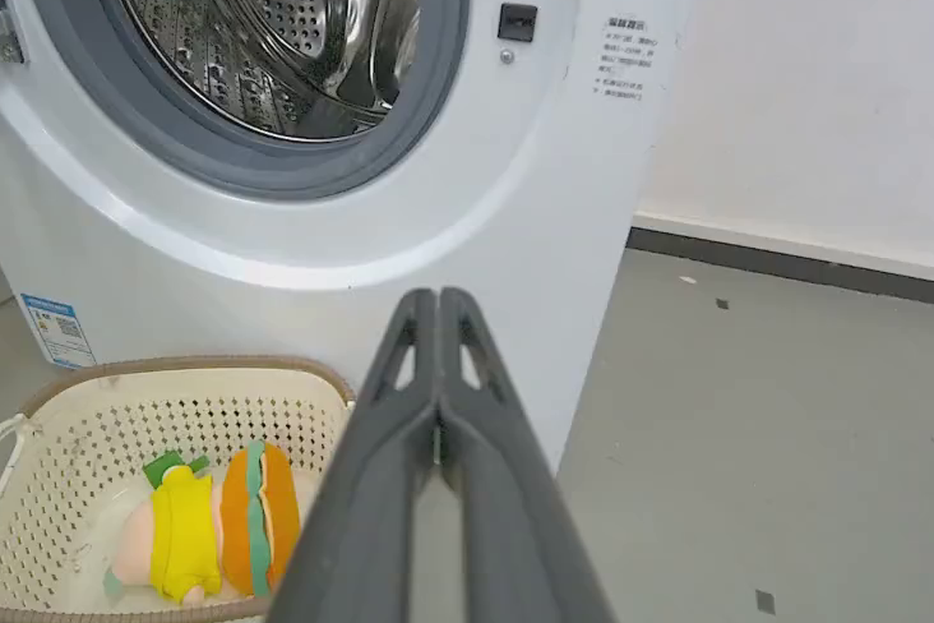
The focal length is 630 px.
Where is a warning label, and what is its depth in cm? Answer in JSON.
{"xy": [624, 68], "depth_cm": 36.9}
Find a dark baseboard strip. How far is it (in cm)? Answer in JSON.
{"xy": [715, 253], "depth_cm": 98.6}
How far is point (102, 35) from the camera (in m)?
0.515
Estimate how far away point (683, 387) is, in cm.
80.1
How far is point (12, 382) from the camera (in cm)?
77.5
